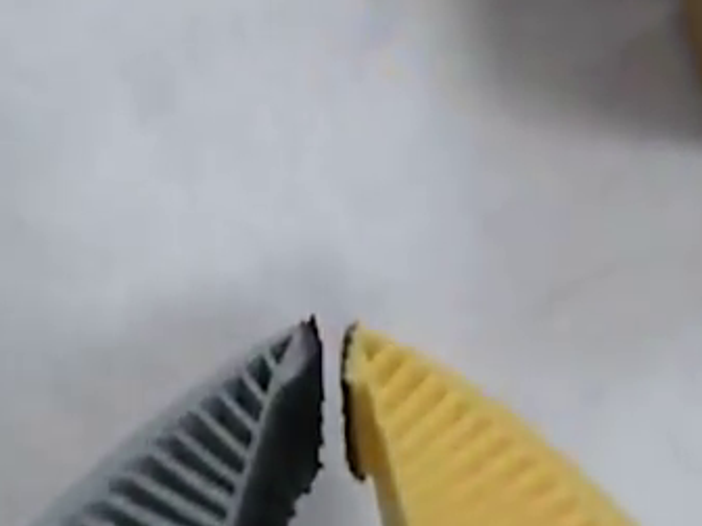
(1) Could you estimate how far point (573,26) is from the camera?
A) 8.4 cm
B) 4.5 cm
C) 15.4 cm
D) 28.4 cm
Solution: C
(2) Q: distance between point (249,94) and point (573,26)?
A) 8.7 cm
B) 5.6 cm
C) 3.7 cm
D) 2.4 cm
Solution: B
(3) Point (567,51) is how far from the camera?
A) 21.8 cm
B) 15.4 cm
Solution: B
(4) Is it more than 8 cm from the camera to point (489,274)?
A) Yes
B) No
Solution: A
(5) Estimate the distance between the camera and point (245,94).
A) 32.0 cm
B) 16.2 cm
Solution: B
(6) Determine the distance from point (245,94) to point (489,274).
A) 0.8 cm
B) 2.8 cm
C) 1.5 cm
D) 5.2 cm
Solution: D
(7) How far away from the viewer does point (306,360) sit?
A) 12.3 cm
B) 18.6 cm
Solution: A
